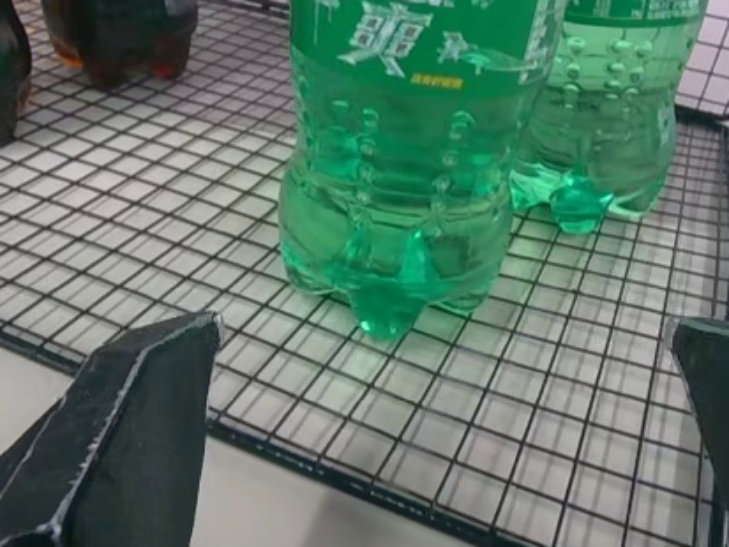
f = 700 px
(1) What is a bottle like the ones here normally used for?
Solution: Holding drinks
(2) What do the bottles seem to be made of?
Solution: They seem to be made of clear or tinted plastic.
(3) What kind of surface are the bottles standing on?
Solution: A black wire grid shelf
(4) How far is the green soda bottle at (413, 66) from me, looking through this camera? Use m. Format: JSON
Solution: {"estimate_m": 0.145}
